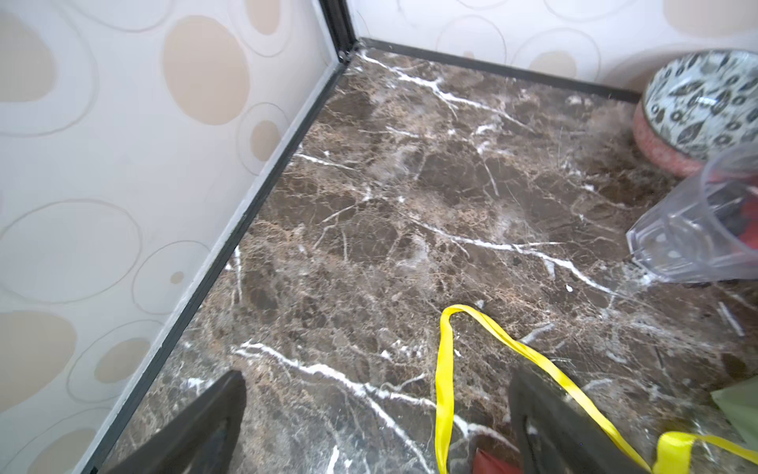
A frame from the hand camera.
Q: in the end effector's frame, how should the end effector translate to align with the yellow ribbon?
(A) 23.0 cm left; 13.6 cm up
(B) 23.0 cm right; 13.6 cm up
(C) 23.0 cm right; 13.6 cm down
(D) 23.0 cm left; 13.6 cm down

C

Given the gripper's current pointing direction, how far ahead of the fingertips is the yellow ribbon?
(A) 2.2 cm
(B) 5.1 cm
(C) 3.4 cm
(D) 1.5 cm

B

